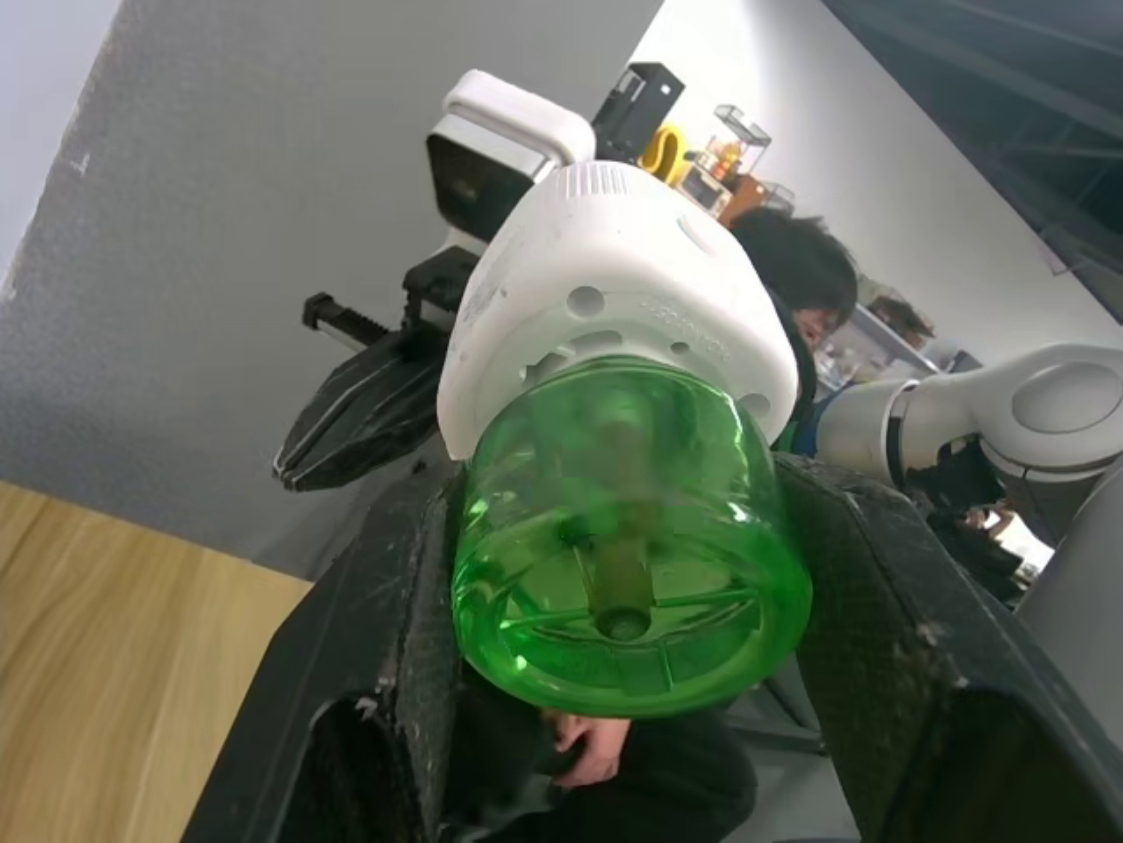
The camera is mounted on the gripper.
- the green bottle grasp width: 4.0 centimeters.
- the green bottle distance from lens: 7.9 centimeters.
